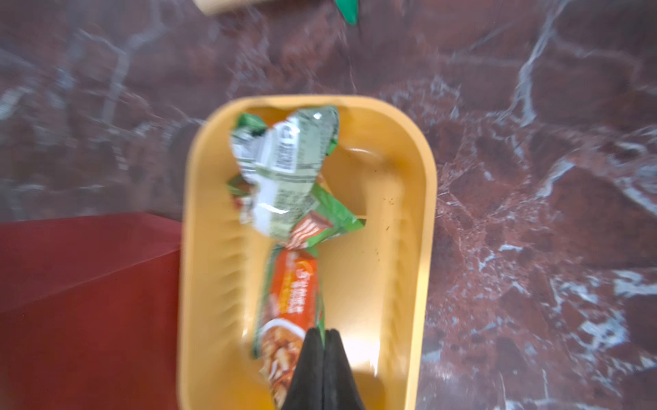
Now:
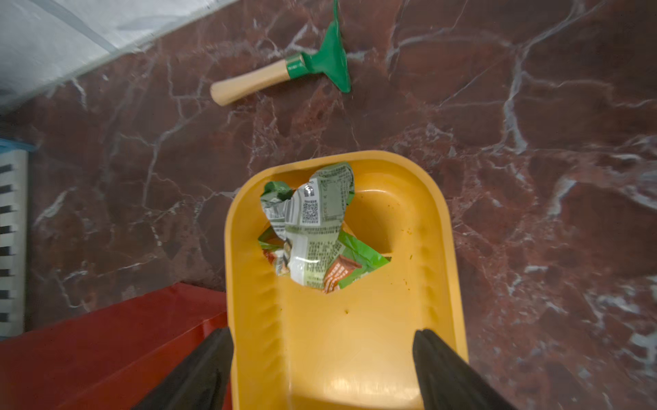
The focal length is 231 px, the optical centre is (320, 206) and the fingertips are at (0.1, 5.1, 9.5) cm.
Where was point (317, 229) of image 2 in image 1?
[290, 177]
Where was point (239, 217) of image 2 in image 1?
[208, 150]
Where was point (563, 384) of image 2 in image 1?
[508, 358]
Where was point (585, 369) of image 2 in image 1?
[533, 347]
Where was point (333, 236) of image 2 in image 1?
[306, 186]
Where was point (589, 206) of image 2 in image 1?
[579, 192]
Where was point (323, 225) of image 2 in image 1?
[297, 173]
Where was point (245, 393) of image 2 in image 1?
[195, 333]
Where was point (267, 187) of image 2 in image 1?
[239, 120]
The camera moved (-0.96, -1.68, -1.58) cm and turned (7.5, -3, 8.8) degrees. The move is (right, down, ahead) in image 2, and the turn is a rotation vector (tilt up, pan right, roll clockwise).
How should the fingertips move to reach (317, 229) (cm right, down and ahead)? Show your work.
Match in image 1: (290, 177)
Lens distortion: small, but non-square pixels can throw off triangulation
Depth ≈ 15.1 cm
Right of the camera = (x - centre x) · depth / focal length = (317 - 320) · 15.1 / 231 = -0.2 cm
Down from the camera = (y - centre y) · depth / focal length = (229 - 206) · 15.1 / 231 = 1.5 cm
Offset = (right, down, depth) - fingertips = (-0.2, 1.5, 15.1) - (0.1, 5.1, 9.5) = (-0.3, -3.6, 5.6) cm
Between the fingers? no
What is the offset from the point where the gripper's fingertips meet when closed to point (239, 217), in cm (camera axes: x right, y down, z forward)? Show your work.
Match in image 1: (208, 150)
Lens distortion: small, but non-square pixels can throw off triangulation
Depth ≈ 18.9 cm
Right of the camera = (x - centre x) · depth / focal length = (239 - 320) · 18.9 / 231 = -6.6 cm
Down from the camera = (y - centre y) · depth / focal length = (217 - 206) · 18.9 / 231 = 0.9 cm
Offset = (right, down, depth) - fingertips = (-6.6, 0.9, 18.9) - (0.1, 5.1, 9.5) = (-6.7, -4.2, 9.4) cm
Between the fingers? no
